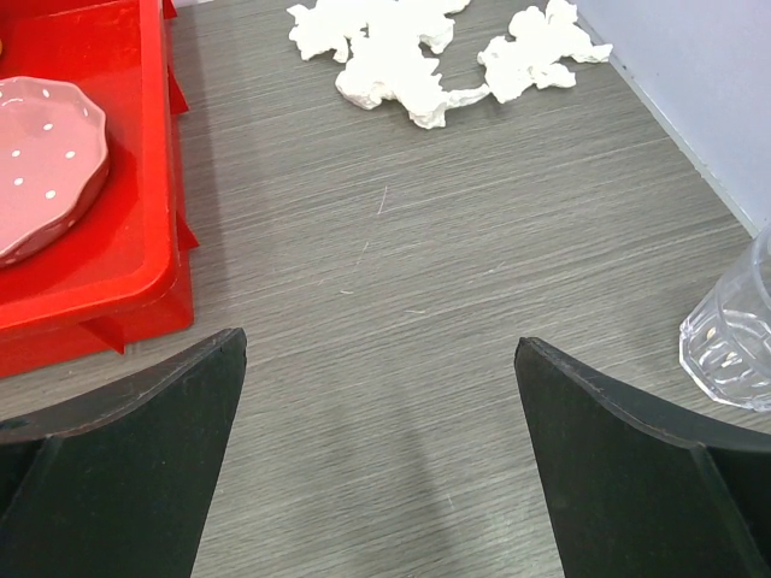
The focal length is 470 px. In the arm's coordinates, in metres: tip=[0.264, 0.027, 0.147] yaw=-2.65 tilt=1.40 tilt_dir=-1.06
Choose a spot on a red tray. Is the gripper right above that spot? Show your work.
Red tray: pixel (109, 288)
Going straight down, the gripper lands at: (401, 441)
Offset right in the picture ≈ -0.139 m
Offset up in the picture ≈ 0.055 m
Picture right, in the arm's axes = (cos(yaw), sin(yaw)) = (cos(-2.65), sin(-2.65)) = (-0.882, -0.472)
Picture up, in the arm's axes = (-sin(yaw), cos(yaw)) = (0.472, -0.882)
Move = offset right · picture right + offset up · picture up = -0.139 · (-0.882, -0.472) + 0.055 · (0.472, -0.882) = (0.149, 0.017) m
Target = tip + move = (0.264, 0.027) + (0.149, 0.017) = (0.413, 0.044) m
Length of the move = √(0.149² + 0.017²) = 0.150 m
Lined up (within 0.02 m)? 0.150 ≥ 0.02, so no
